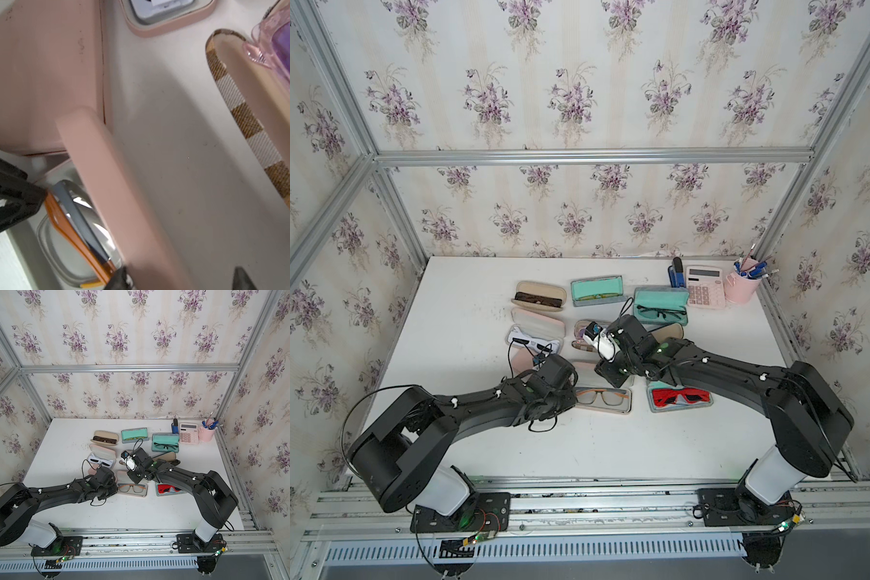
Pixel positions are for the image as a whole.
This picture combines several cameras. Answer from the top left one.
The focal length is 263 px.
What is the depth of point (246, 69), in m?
0.16
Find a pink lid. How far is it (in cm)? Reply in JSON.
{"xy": [143, 226], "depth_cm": 9.3}
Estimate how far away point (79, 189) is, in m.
0.17
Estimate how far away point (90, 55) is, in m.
0.17
